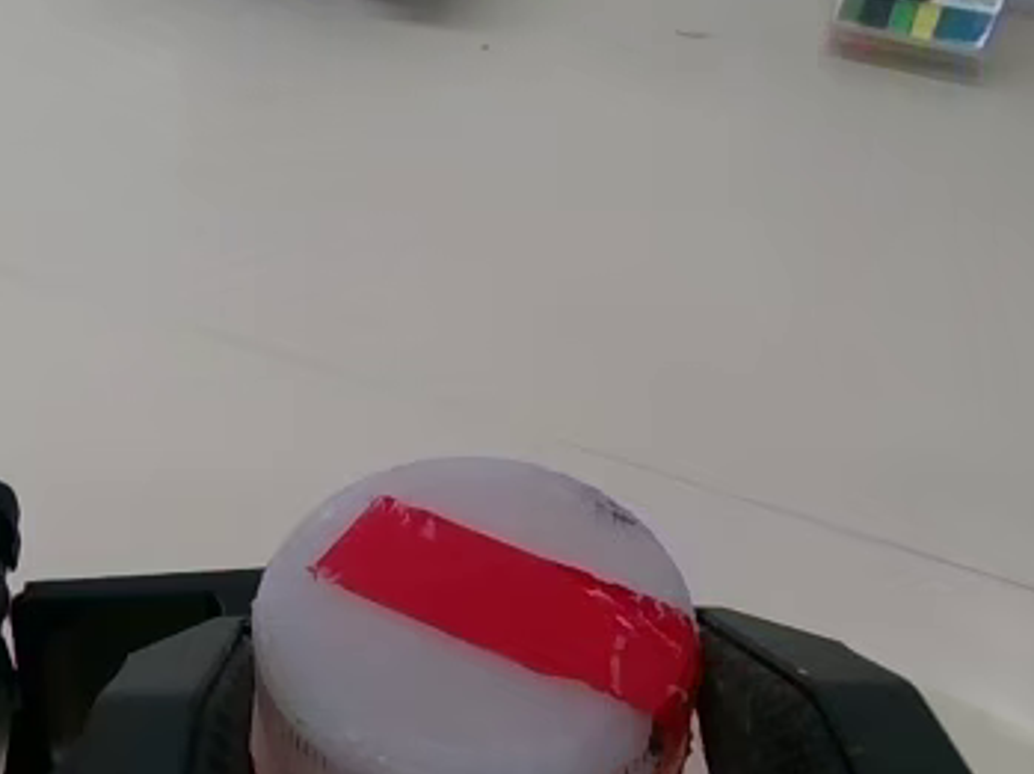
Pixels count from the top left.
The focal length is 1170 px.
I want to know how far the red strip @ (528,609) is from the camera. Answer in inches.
3.8 inches.
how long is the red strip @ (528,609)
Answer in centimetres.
3.3 centimetres.
